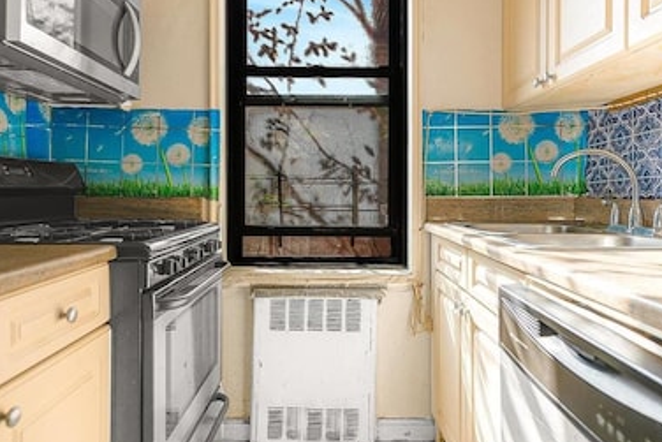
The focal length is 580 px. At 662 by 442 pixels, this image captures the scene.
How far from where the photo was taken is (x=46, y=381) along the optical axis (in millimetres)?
1150

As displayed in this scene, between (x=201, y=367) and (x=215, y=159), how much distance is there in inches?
36.7

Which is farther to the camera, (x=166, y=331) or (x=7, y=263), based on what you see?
(x=166, y=331)

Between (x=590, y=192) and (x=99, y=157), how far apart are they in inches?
84.8

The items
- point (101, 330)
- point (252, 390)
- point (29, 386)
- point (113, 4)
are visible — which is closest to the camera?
point (29, 386)

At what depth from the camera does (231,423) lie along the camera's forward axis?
2529mm

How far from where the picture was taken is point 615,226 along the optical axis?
2.14 meters

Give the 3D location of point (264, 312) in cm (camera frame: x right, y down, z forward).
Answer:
(-28, 38, 246)

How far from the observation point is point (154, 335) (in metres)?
1.48

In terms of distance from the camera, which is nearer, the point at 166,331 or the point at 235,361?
the point at 166,331

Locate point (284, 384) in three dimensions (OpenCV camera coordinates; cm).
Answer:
(-20, 69, 247)

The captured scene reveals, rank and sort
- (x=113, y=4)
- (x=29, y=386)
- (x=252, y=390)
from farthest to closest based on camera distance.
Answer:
1. (x=252, y=390)
2. (x=113, y=4)
3. (x=29, y=386)

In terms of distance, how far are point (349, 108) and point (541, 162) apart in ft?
2.95

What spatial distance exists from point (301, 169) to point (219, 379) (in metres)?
1.00

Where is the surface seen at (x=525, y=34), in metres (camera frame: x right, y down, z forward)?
(0.76, -0.73, 2.23)

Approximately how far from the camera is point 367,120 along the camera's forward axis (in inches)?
106

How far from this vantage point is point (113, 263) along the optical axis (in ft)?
4.82

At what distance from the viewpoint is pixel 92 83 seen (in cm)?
188

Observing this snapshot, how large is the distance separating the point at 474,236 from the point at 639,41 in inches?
27.6

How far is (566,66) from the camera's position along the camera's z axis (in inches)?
72.9

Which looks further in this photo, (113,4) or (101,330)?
(113,4)

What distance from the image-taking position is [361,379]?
248 centimetres

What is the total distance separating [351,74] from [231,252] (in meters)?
1.00
